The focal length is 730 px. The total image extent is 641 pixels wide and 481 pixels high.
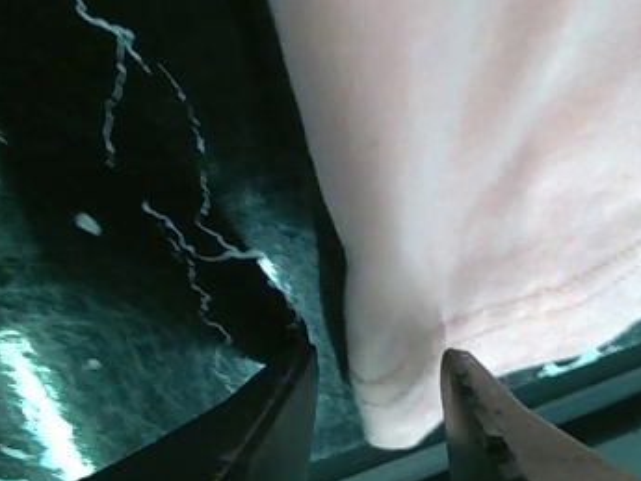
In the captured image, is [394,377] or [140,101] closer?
[140,101]

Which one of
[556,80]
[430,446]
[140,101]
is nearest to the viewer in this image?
[140,101]

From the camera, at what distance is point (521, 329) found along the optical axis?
0.519 ft

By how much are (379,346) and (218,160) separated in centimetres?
5.1

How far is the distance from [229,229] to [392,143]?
32 mm

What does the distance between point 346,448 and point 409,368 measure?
3.7 centimetres

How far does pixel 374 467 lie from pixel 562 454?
11.2cm

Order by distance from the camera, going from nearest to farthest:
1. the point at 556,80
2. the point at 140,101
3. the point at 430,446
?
the point at 140,101 < the point at 556,80 < the point at 430,446

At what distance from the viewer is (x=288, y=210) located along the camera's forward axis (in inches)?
5.06

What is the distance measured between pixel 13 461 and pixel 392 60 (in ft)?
0.334

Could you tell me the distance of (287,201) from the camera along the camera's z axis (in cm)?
12.7

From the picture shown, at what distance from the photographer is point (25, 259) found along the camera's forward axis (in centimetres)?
11.6

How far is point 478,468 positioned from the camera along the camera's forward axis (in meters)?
0.102

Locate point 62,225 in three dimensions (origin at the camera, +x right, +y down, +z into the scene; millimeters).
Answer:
(-40, -2, 115)

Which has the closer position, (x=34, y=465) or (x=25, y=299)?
(x=25, y=299)

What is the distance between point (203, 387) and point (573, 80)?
9.2cm

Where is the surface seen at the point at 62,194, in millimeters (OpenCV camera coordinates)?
(-38, -7, 112)

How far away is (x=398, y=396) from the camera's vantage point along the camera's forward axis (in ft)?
0.496

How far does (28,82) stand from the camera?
4.00 inches

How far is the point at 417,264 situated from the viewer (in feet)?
0.450

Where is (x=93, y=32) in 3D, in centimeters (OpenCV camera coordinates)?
(-3.0, -2.8, 10.0)

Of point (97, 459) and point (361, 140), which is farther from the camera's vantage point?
point (97, 459)

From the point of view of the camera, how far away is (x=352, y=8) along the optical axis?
106mm
